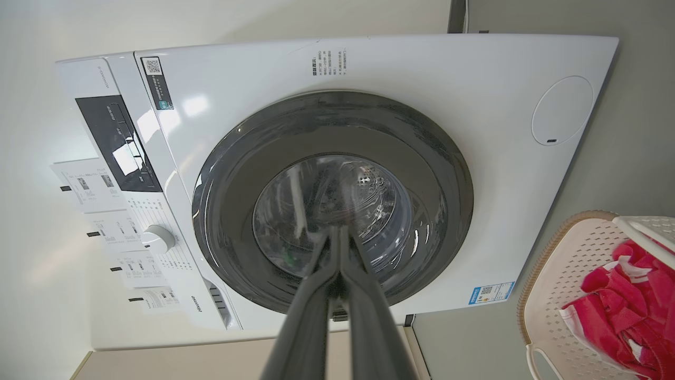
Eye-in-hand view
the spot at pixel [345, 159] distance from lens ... 18.3 inches
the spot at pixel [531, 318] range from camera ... 18.8 inches
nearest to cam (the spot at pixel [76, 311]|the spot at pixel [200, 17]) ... The spot at pixel [200, 17]
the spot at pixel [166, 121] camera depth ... 15.8 inches
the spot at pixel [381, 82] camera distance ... 15.1 inches
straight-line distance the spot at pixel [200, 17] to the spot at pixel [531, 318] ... 47.0 inches
